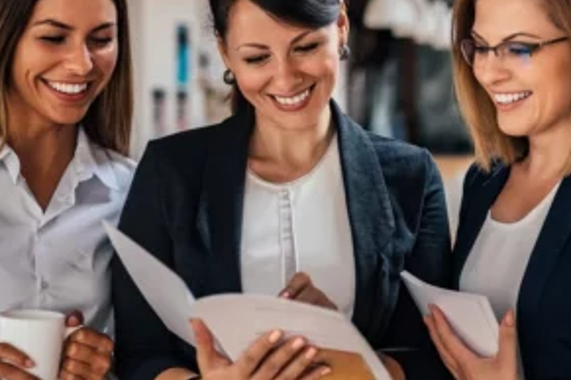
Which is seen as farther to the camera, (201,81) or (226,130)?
(201,81)

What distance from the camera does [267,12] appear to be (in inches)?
64.2

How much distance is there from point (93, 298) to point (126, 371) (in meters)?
0.14

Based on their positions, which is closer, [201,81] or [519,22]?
[519,22]

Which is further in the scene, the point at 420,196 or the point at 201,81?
the point at 201,81

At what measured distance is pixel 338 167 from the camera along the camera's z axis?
1732 millimetres

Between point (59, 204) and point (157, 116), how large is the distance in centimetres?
544

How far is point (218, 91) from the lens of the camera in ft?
27.5

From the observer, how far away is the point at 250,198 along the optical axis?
1.70 m

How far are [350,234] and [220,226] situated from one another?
0.18 m

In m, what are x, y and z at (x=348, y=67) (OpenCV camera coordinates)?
(0.58, -1.13, 11.49)

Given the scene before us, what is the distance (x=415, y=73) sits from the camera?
13.4 metres

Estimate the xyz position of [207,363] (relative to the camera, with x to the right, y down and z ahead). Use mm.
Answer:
(-93, 208, 1523)

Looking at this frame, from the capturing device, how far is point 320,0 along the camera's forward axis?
64.9 inches

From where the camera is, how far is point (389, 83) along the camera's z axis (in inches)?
527

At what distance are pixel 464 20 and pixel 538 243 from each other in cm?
34

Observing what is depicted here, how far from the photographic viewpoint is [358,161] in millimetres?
1708

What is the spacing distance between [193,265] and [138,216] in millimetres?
111

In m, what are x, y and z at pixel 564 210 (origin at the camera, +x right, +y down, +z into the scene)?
(0.33, 0.02, 1.50)

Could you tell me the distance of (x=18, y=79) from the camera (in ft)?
5.90

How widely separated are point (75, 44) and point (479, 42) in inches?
22.5
